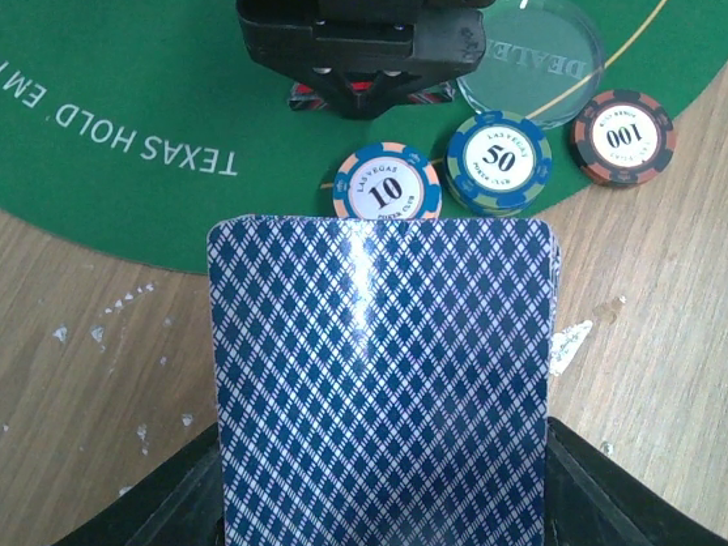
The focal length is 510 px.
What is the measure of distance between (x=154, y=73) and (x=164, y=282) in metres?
0.093

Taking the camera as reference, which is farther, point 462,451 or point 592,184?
point 592,184

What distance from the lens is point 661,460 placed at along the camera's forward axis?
18.3cm

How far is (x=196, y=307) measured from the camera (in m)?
0.207

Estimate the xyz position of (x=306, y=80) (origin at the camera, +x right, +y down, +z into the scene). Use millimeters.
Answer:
(-19, -64, 169)

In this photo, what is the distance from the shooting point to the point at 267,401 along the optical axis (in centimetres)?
7.9

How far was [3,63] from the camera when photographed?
0.761 ft

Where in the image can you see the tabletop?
(698, 342)

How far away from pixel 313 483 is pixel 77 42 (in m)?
0.237

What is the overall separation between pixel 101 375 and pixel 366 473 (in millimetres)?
163

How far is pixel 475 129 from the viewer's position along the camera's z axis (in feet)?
0.641

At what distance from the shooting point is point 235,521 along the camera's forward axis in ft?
0.263

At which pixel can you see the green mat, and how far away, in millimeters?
(124,67), 227 millimeters

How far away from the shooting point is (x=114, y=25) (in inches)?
9.13

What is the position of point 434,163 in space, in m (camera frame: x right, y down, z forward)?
(0.029, -0.044, 0.208)

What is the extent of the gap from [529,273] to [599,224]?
0.143 m

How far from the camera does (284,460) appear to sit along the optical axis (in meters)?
0.080

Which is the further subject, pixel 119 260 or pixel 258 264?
pixel 119 260

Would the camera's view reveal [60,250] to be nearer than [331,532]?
No
